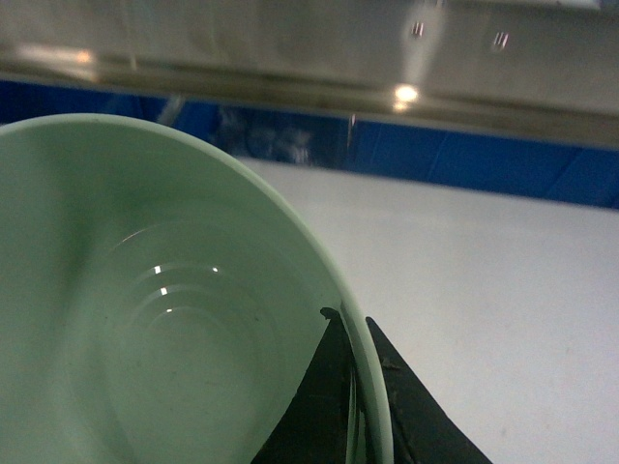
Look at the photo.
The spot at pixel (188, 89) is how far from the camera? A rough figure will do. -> approximately 12 inches
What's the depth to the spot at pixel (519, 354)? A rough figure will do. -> approximately 13 inches
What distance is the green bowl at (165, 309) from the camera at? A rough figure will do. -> approximately 5 inches
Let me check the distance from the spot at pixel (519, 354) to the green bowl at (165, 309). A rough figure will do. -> approximately 12 inches
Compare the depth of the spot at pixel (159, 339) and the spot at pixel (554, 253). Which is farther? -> the spot at pixel (554, 253)
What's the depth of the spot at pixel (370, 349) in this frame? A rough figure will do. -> approximately 3 inches
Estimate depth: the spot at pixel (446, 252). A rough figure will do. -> approximately 15 inches
